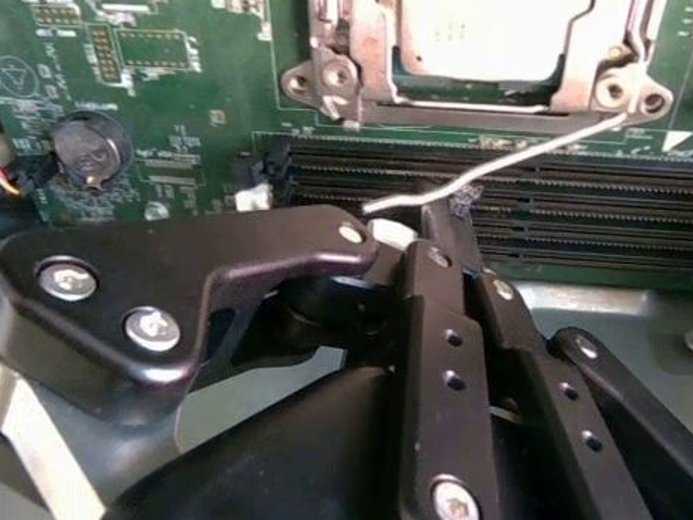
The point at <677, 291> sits 18.6 cm from the camera.
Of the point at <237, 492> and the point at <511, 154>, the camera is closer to the point at <237, 492>.
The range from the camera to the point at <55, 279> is 7.3 cm.
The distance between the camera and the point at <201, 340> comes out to 7.5 cm.
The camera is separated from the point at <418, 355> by 8.3 cm.
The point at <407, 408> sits 7.3 cm from the camera.
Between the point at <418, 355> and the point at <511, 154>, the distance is 9.7 cm.
